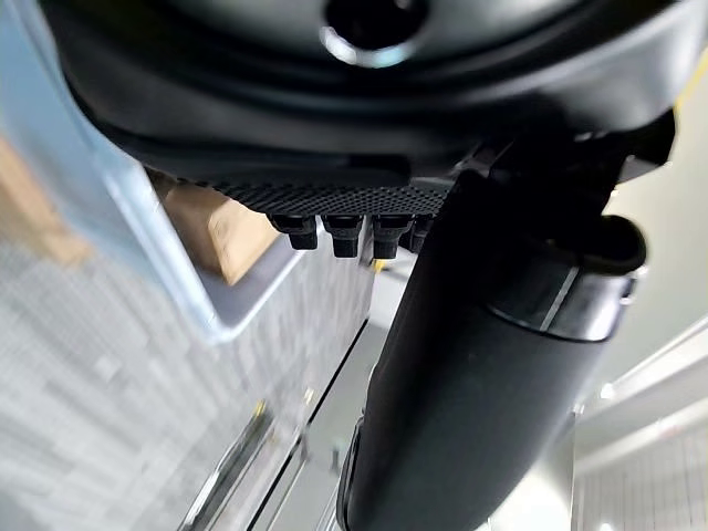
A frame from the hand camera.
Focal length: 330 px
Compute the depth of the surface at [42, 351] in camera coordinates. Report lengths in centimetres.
76.8 centimetres
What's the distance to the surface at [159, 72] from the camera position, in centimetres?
4.5 centimetres
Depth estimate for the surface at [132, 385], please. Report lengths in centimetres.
104.4 centimetres
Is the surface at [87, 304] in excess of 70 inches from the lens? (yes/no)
no
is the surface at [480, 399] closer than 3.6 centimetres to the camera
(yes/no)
no
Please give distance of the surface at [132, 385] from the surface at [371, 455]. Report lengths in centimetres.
124.4 centimetres
